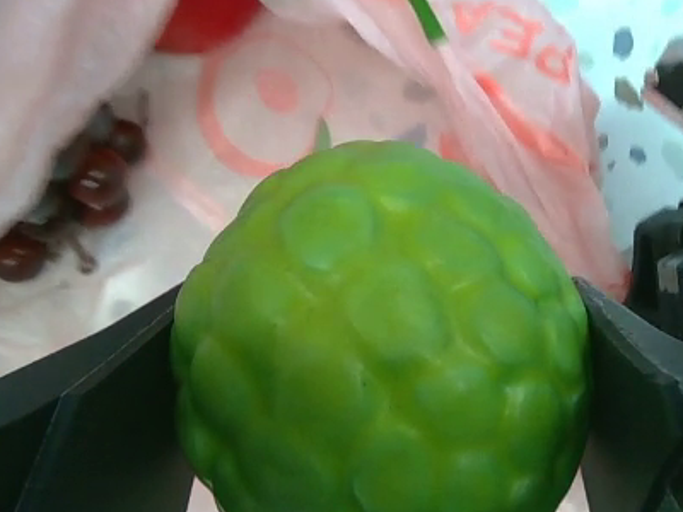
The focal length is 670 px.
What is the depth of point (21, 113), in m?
0.193
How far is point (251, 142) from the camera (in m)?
0.286
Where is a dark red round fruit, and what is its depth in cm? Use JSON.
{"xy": [17, 256], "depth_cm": 24.3}
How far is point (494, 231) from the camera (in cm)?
10.7
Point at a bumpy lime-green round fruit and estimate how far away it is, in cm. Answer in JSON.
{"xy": [378, 333], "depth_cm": 9.0}
